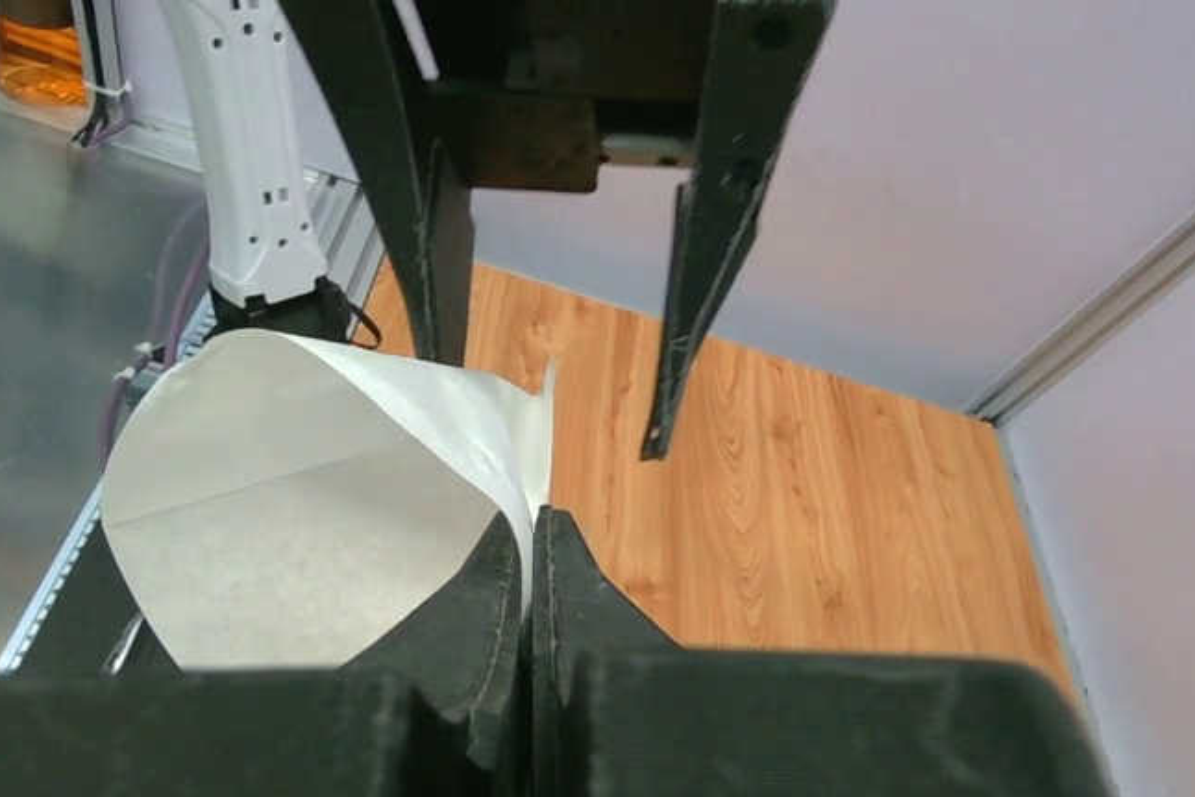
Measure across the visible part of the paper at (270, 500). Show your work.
Actual size ≈ 8.0 cm
Edge pixels: (102, 500), (544, 500)
Size in the image = 544 − 102 = 442 px
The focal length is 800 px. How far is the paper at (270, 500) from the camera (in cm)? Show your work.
Distance = focal length × actual size / size in the image = 800 × 8.0 / 442 = 14.5 cm
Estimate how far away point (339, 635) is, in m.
0.146
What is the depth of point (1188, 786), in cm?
62.5
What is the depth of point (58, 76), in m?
0.768
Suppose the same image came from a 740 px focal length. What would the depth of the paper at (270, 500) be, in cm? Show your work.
Distance = focal length × actual size / size in the image = 740 × 8.0 / 442 = 13.4 cm
